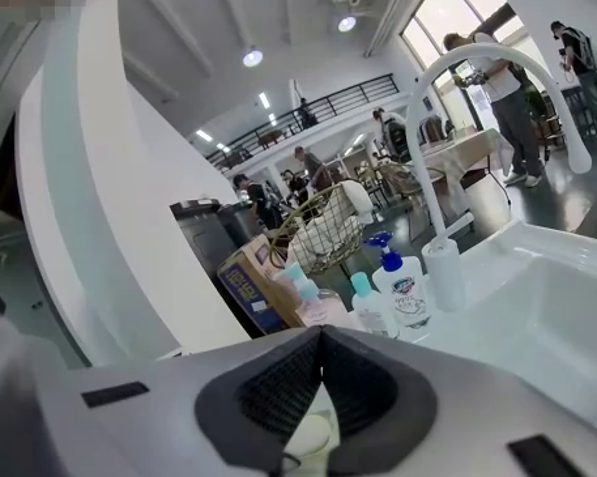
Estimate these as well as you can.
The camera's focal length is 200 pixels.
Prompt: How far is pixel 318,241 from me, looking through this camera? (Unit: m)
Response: Depth: 0.818 m.

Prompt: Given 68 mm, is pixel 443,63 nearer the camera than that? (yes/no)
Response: no

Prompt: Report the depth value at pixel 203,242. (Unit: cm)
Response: Roughly 93.4 cm from the viewpoint.

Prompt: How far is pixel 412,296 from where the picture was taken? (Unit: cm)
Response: 26.1 cm from the camera.

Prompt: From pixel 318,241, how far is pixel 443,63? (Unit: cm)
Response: Looks like 71.4 cm.

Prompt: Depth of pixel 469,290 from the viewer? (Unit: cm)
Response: Close to 25.4 cm.

